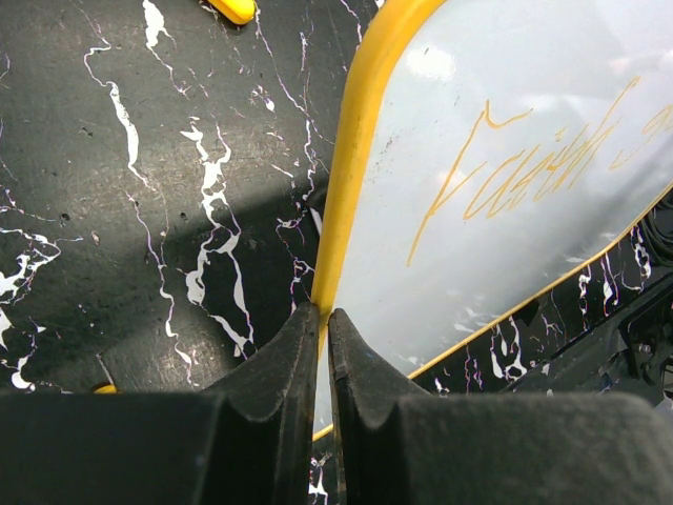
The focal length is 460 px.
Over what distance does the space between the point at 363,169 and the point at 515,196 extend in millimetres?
88

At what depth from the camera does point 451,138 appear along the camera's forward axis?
11.3 cm

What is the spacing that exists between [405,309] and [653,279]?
19.16 inches

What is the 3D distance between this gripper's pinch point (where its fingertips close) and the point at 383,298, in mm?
27

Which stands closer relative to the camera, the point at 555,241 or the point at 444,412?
the point at 444,412

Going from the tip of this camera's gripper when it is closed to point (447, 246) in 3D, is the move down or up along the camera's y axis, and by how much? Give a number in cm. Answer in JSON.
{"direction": "up", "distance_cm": 2.1}

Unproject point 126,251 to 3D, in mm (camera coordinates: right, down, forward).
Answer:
(-122, 0, 261)

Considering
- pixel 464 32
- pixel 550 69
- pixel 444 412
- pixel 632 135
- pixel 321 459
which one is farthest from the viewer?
pixel 321 459

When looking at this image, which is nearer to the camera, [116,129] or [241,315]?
[116,129]

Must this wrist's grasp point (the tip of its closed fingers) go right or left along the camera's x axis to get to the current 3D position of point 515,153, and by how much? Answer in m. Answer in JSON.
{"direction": "right", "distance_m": 0.059}

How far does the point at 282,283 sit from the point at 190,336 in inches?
2.70

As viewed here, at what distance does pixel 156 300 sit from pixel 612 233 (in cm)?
30.9

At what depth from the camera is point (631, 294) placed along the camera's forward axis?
0.510 meters

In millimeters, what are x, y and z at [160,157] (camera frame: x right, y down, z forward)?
(-106, -57, 272)

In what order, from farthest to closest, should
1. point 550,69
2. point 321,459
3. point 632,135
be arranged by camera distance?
point 321,459
point 632,135
point 550,69

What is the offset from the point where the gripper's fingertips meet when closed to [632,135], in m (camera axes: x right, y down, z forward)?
(0.129, -0.068, 0.041)

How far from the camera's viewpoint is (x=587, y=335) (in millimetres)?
471

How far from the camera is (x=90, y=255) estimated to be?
252 mm

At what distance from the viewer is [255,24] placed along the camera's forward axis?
0.303 metres

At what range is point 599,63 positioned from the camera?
0.127 m

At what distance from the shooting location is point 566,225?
23.8 centimetres

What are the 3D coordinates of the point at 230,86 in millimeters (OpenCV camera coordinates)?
(-69, -107, 294)

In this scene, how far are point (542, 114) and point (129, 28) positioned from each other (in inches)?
9.56

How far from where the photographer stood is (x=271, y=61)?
0.308 m

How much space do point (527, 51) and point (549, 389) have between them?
41.6 cm

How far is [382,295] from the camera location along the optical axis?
0.527ft

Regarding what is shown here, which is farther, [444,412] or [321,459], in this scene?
[321,459]
